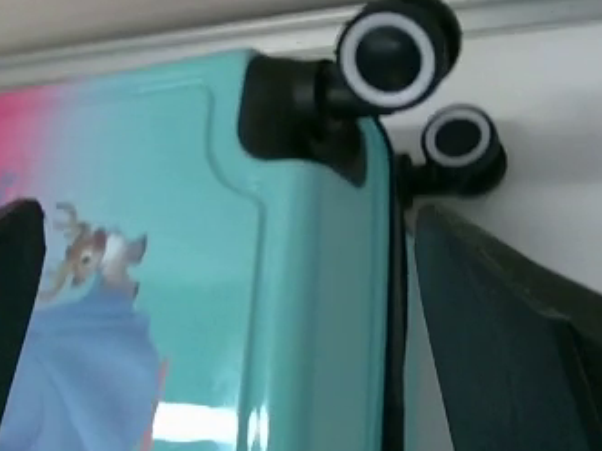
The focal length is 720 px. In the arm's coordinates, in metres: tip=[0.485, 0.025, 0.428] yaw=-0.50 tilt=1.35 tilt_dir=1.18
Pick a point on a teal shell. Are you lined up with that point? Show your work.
Teal shell: at (293, 330)
Where the gripper would land if lowered vertically: (433, 342)
Gap right in the picture: about -0.064 m
Gap up in the picture: about 0.011 m
Picture right, in the arm's axes = (cos(yaw), sin(yaw)) = (cos(-0.50), sin(-0.50)) = (0.878, -0.479)
Picture up, in the arm's axes = (-sin(yaw), cos(yaw)) = (0.479, 0.878)
Move = gap right * picture right + gap up * picture up = -0.064 * (0.878, -0.479) + 0.011 * (0.479, 0.878) = (-0.051, 0.040) m
Goal = tip + move = (0.485, 0.025) + (-0.051, 0.040) = (0.434, 0.065) m
Distance to move = sqrt((-0.051)^2 + 0.040^2) = 0.065 m
Lined up (within 0.02 m)? 0.065 >= 0.02, so no
